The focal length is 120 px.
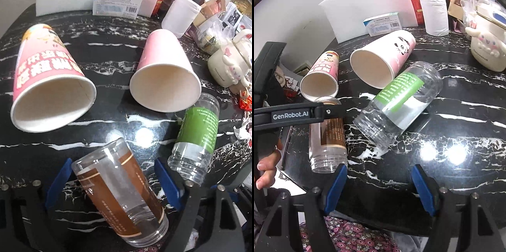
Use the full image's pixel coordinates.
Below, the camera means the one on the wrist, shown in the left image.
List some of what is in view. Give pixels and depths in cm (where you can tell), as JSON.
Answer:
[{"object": "cream kettle", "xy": [236, 60]}, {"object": "blue-and-white box", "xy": [117, 4]}, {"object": "white cup", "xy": [182, 14]}, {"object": "brown label", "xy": [109, 202], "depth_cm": 9.1}]

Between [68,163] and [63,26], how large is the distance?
29.3 cm

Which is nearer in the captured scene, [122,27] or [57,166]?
[57,166]

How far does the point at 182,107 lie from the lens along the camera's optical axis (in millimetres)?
161

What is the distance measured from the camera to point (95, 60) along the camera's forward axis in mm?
181

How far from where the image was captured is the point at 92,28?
0.662 feet

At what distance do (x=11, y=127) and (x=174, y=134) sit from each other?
25.2 centimetres

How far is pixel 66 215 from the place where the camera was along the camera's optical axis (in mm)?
118

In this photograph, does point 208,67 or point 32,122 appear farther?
point 208,67

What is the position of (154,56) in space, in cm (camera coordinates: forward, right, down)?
(11.8, 3.3, -7.5)

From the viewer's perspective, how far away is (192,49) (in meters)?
0.277

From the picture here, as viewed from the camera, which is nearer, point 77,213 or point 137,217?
point 137,217

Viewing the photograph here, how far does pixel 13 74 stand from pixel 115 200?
0.830 feet

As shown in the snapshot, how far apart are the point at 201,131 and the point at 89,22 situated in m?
0.316

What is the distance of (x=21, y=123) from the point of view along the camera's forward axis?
88mm

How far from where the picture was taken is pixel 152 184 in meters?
0.158

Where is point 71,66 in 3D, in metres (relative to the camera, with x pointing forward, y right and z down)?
(0.089, -0.046, -0.052)

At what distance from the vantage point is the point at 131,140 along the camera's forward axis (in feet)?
0.540
